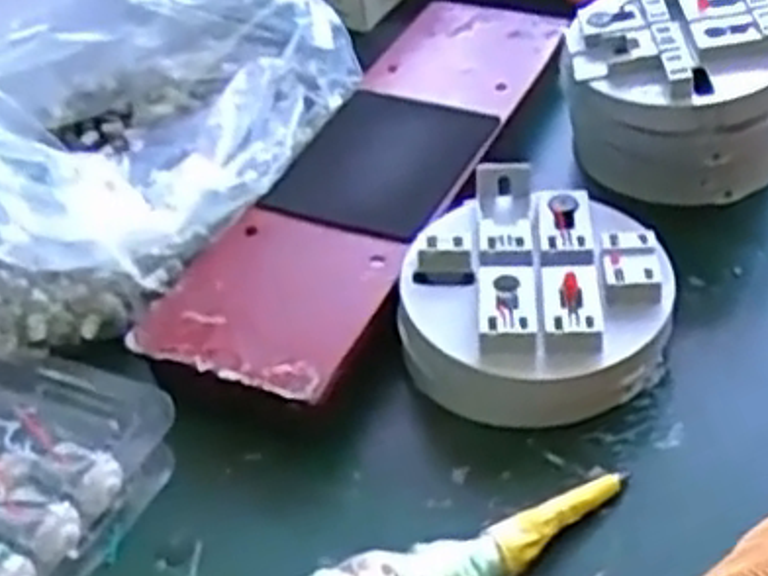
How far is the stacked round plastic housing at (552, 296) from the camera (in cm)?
44.4
